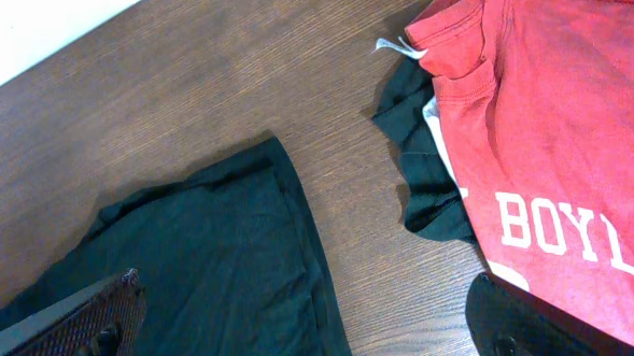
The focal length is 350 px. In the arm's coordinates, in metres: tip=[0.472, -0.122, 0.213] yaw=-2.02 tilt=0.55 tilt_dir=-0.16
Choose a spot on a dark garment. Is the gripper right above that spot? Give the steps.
Dark garment: at (438, 222)
Going straight down, the gripper lands at: (349, 225)
Error right in the image: about 0.073 m
Error up in the image: about 0.005 m
Image right, in the arm's axes = (cos(yaw), sin(yaw)) = (cos(-2.02), sin(-2.02)) = (-0.434, -0.901)
Image up, in the arm's axes = (-sin(yaw), cos(yaw)) = (0.901, -0.434)
Move = error right * image right + error up * image up = 0.073 * (-0.434, -0.901) + 0.005 * (0.901, -0.434) = (-0.027, -0.068) m
New position = tip + move = (0.472, -0.122) + (-0.027, -0.068) = (0.445, -0.190) m
Length of the move = sqrt((-0.027)^2 + (-0.068)^2) = 0.073 m
Lined up (within 0.02 m)? 0.073 >= 0.02, so no
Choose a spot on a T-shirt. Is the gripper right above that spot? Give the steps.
T-shirt: at (538, 58)
Going straight down, the gripper lands at: (349, 225)
Error right in the image: about 0.148 m
Error up in the image: about 0.133 m
Image right, in the arm's axes = (cos(yaw), sin(yaw)) = (cos(-2.02), sin(-2.02)) = (-0.434, -0.901)
Image up, in the arm's axes = (-sin(yaw), cos(yaw)) = (0.901, -0.434)
Move = error right * image right + error up * image up = 0.148 * (-0.434, -0.901) + 0.133 * (0.901, -0.434) = (0.056, -0.191) m
New position = tip + move = (0.472, -0.122) + (0.056, -0.191) = (0.528, -0.313) m
Length of the move = sqrt(0.056^2 + (-0.191)^2) = 0.199 m
Lined up (within 0.02 m)? 0.199 >= 0.02, so no
